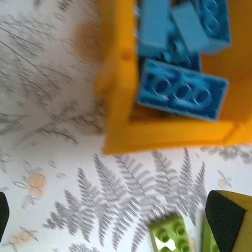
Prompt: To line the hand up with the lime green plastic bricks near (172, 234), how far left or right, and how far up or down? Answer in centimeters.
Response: Right: 6.0 centimetres and down: 9.2 centimetres.

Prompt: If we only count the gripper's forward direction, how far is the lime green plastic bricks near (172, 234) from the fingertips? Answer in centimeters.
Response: 5.0 centimetres.

